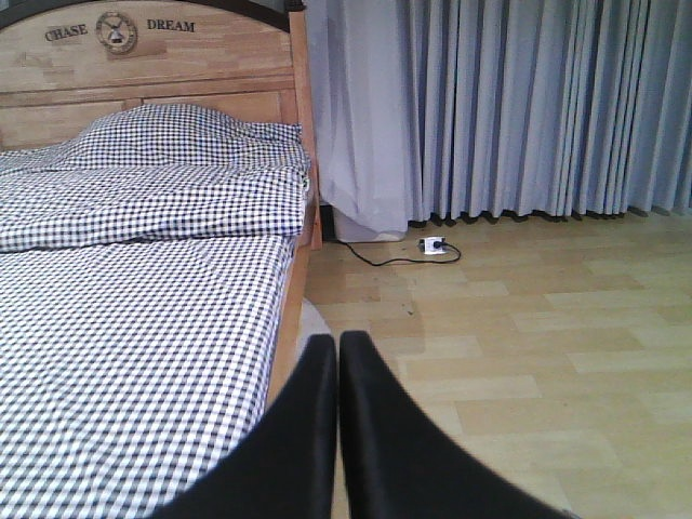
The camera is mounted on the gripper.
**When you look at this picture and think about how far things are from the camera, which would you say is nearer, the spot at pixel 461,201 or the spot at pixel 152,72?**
spot at pixel 152,72

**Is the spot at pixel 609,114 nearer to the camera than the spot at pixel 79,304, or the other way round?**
spot at pixel 79,304

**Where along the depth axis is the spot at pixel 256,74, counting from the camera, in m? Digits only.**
2.18

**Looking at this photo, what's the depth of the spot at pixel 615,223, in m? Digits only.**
2.57

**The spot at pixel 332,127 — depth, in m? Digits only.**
2.36

